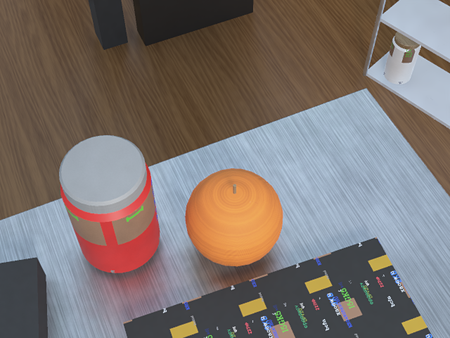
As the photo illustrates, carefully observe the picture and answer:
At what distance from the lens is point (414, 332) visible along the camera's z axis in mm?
506

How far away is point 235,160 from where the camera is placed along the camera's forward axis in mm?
620

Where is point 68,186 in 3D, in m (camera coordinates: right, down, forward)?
(-0.111, 0.013, 0.473)

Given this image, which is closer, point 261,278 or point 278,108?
point 261,278

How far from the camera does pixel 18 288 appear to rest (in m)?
0.510

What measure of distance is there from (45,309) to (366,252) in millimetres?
263

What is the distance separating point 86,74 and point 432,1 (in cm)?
96.4

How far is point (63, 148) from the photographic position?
173.8 centimetres

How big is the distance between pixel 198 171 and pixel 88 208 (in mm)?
161

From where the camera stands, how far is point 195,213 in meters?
0.517

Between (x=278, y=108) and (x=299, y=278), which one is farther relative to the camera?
(x=278, y=108)

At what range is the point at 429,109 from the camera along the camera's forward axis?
5.908ft

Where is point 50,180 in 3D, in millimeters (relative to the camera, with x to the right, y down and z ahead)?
(-442, 29, 1680)

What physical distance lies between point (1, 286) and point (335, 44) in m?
1.594

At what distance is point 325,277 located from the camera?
1.747ft

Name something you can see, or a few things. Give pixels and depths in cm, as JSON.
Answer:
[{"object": "jar", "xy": [110, 203], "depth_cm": 46.7}]

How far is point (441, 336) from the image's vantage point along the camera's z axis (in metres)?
0.523

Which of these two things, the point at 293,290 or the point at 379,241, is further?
the point at 379,241
